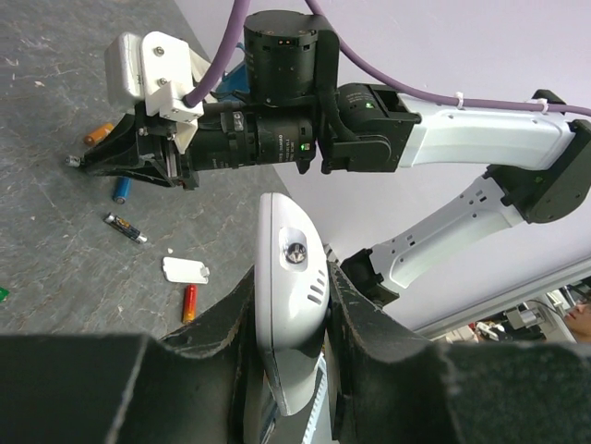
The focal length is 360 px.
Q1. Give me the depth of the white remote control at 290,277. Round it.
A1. Around 0.09 meters.

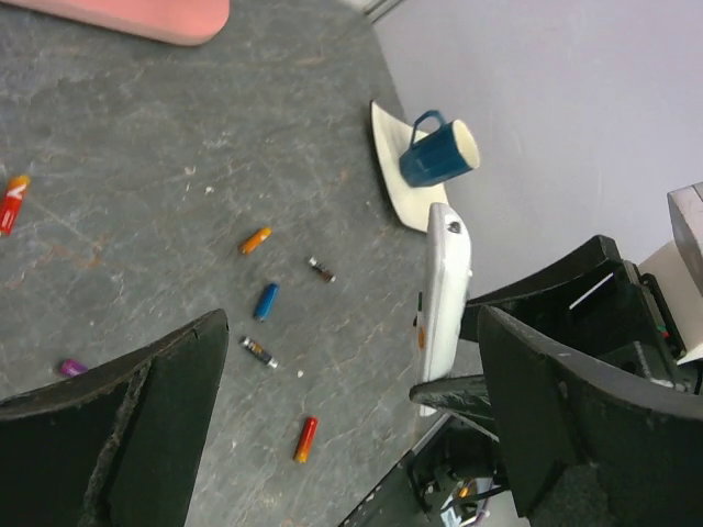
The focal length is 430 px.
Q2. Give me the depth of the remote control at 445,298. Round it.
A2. Around 0.20 meters.

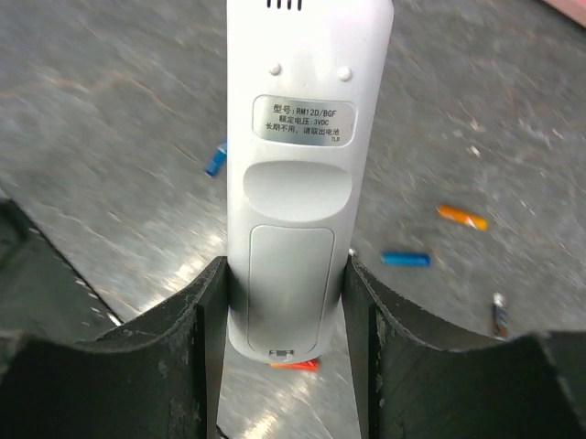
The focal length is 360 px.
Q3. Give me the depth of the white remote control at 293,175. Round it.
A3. Around 0.11 meters.

